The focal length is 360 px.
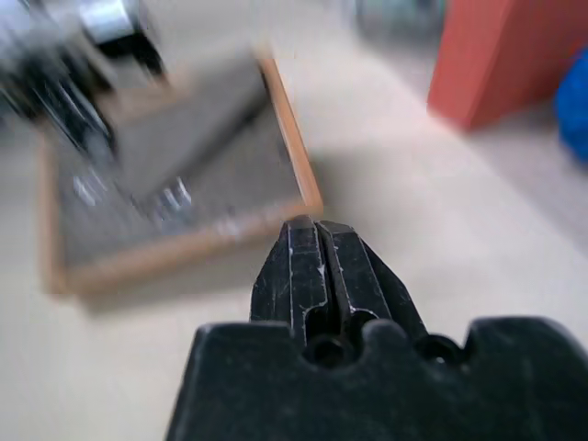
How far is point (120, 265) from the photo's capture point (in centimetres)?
21.4

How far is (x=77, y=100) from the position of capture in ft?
0.766

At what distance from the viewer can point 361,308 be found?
64 mm

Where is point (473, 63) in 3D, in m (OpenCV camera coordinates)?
(0.138, -0.117, 0.268)

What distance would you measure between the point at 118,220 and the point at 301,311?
0.644 feet

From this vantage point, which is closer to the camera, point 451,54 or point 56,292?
point 56,292

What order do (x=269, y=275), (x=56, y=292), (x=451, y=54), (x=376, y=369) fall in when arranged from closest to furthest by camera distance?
1. (x=376, y=369)
2. (x=269, y=275)
3. (x=56, y=292)
4. (x=451, y=54)

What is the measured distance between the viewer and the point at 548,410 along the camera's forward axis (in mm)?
47

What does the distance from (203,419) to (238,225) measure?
0.562ft

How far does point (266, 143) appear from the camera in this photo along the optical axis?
0.772 feet

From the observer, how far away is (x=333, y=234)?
0.270 ft

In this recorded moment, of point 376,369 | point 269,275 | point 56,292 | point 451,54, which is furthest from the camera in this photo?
point 451,54

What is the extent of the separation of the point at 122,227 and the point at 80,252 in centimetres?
2.9

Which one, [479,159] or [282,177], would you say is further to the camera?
[479,159]

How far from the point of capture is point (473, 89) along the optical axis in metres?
0.278

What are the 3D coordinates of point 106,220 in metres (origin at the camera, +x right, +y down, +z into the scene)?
(-0.115, 0.000, 0.226)

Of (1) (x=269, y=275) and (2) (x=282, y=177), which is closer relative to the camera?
(1) (x=269, y=275)

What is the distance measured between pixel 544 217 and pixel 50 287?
327 mm

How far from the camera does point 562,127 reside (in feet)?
0.791

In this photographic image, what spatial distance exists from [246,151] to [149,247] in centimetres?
8.5

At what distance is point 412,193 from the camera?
0.281m

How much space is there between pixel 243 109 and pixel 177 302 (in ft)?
0.444

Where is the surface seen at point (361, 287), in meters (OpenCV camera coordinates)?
(0.013, 0.013, 0.068)
